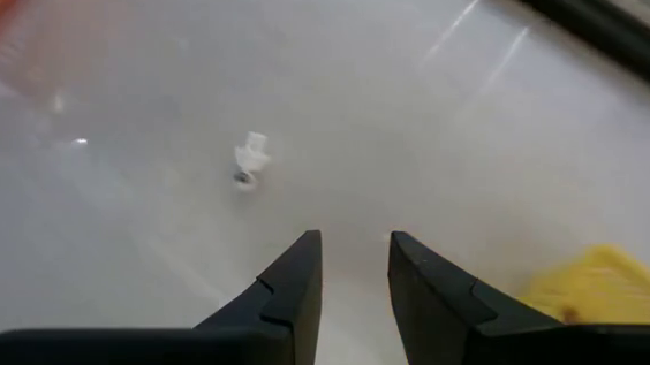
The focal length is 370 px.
(1) Where along the depth axis is pixel (583, 58), counting from the camera?
Solution: 9.2 inches
(2) what is distance of pixel (255, 265) to the camera
Solution: 8.6 inches
(3) Please determine how far apart pixel (255, 265) and pixel (583, 58) are.
Solution: 9.4 inches
